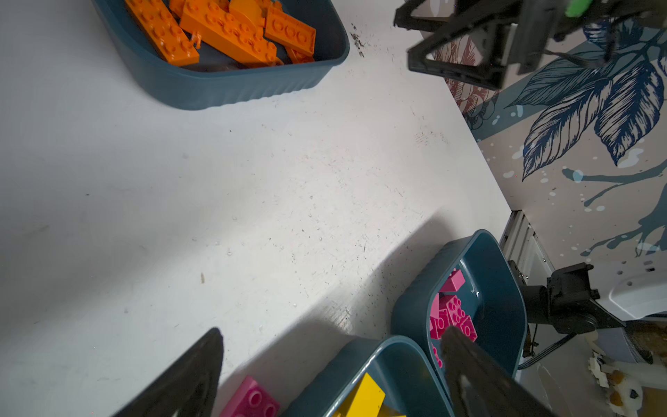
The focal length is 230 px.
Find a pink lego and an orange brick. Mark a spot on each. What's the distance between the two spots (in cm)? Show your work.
Pink lego: pixel (251, 403), depth ≈ 17.8 cm
Orange brick: pixel (151, 15), depth ≈ 22.4 cm
Offset in the image plane ≈ 33.0 cm
Depth offset = 22.4 - 17.8 = 4.6 cm
Straight-line distance = √(offset in the image plane² + depth offset²) = √(33.0² + 4.6²) = 33.3 cm
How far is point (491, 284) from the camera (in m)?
0.404
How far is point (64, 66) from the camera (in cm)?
18.7
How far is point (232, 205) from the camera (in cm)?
23.1
